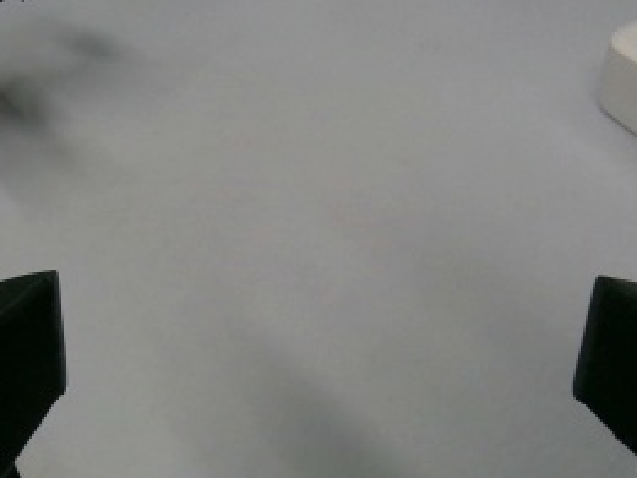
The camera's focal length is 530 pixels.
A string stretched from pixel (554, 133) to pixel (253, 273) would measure 13 centimeters.
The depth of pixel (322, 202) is 23 centimeters.
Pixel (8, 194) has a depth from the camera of 29 centimeters.
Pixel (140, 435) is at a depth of 18 centimeters.
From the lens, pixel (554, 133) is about 22 centimeters away.
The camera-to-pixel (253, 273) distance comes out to 21 centimeters.
